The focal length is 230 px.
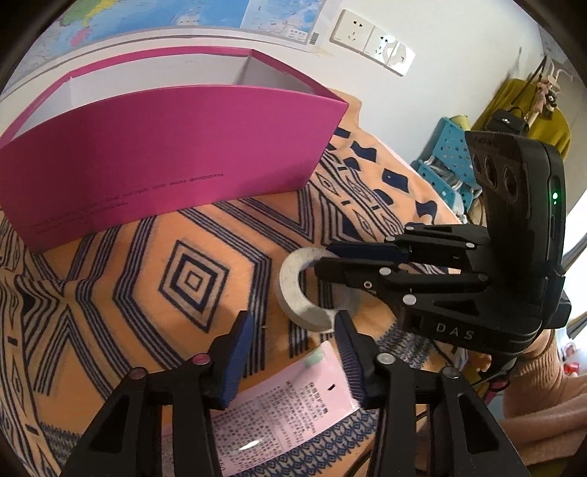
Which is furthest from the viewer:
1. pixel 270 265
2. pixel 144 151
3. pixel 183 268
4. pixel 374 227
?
pixel 374 227

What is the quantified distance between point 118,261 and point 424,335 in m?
0.20

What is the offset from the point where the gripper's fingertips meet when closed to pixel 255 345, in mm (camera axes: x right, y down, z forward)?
(-24, 19, 0)

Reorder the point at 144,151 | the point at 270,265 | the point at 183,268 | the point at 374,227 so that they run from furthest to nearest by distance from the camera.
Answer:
the point at 374,227 → the point at 270,265 → the point at 183,268 → the point at 144,151

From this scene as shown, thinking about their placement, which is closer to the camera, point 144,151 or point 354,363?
point 354,363

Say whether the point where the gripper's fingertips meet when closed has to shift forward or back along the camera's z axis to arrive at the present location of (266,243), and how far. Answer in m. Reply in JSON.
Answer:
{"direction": "forward", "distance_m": 0.049}

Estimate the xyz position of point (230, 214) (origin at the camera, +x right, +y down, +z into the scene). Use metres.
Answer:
(-0.055, -0.037, 0.185)

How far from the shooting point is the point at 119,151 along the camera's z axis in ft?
0.31

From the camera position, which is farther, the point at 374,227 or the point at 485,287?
the point at 374,227

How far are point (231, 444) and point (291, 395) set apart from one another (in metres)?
0.04

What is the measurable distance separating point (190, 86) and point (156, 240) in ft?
0.36

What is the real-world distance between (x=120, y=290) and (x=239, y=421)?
11.0 cm

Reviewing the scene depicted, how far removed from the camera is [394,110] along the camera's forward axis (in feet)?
1.63

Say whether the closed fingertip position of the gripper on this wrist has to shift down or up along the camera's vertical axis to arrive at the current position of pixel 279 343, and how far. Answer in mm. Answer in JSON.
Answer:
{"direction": "down", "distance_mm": 19}

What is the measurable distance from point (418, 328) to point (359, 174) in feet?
0.82

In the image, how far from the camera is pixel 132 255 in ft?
0.44

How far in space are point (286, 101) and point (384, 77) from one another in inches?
18.93

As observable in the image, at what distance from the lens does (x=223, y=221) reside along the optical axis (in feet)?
0.59

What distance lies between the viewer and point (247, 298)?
14.7cm

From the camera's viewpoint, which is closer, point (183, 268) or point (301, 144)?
point (183, 268)

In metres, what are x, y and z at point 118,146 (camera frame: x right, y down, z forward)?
(-0.106, -0.068, 0.093)

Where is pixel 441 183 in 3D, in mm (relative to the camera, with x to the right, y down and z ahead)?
(550, -281, 687)

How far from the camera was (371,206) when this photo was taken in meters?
0.26

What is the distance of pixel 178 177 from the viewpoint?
14.3 cm

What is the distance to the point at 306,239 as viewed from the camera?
195 mm

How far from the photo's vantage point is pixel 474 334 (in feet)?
0.25

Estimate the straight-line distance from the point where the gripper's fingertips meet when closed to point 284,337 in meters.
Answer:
0.02
